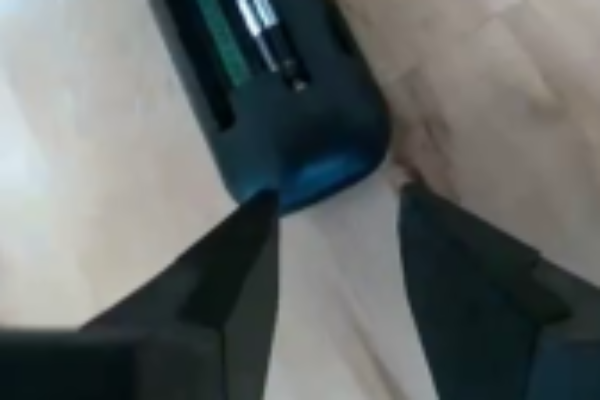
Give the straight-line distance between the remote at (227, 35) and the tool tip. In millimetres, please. It's 44 mm.
